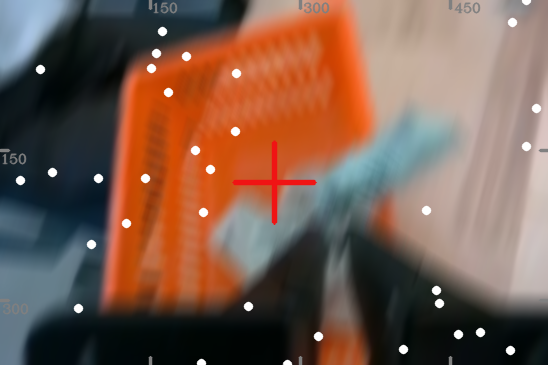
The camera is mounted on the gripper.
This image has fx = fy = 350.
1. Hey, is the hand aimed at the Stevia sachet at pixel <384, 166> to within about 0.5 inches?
no
